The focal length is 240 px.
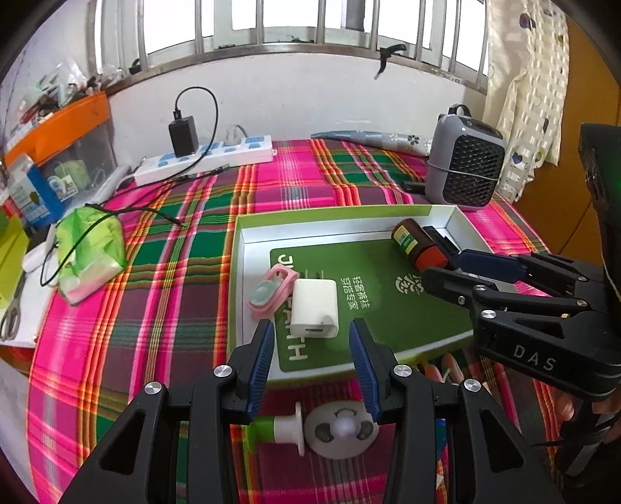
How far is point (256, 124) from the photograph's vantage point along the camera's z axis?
0.491m

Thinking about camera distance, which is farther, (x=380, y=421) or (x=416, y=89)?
(x=416, y=89)

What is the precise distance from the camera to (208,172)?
0.343 m

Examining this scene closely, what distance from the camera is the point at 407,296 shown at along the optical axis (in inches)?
7.56

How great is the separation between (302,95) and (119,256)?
0.504 metres

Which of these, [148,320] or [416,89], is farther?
[416,89]

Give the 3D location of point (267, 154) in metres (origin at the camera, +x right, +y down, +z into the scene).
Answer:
(-0.068, -0.174, 0.352)

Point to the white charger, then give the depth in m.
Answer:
(314, 308), 0.161 m

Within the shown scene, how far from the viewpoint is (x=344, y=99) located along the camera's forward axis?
486 millimetres

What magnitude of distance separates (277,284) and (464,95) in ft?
2.654

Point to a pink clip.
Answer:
(272, 289)

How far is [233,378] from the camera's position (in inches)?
2.92

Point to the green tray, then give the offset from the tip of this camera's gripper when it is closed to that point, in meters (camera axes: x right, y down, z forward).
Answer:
(248, 228), offset (-0.057, -0.067, 0.085)

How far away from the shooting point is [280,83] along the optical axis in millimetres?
431

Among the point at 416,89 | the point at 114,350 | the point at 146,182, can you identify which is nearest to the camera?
the point at 114,350

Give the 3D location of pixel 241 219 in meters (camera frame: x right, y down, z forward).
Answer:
(-0.061, -0.040, 0.207)

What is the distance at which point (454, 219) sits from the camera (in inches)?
9.34

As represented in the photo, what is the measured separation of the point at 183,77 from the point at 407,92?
1.846 feet

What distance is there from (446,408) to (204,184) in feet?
1.205

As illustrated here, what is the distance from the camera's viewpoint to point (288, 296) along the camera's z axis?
0.190 m
